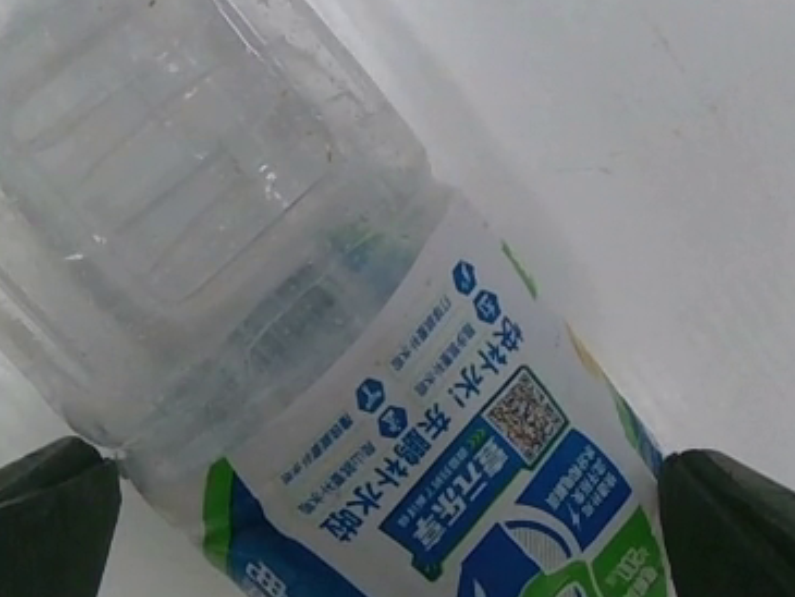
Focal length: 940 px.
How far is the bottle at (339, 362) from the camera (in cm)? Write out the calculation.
True span: about 5.9 cm
Edges: (162, 511), (495, 233)
Apparent span = sqrt((495 - 162)^2 + (511 - 233)^2) = 434 px
Distance = focal length * true span / apparent span = 940 * 5.9 / 434 = 12.8 cm
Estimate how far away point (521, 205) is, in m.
0.190
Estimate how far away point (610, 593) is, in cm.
13.9
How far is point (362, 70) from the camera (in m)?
0.176
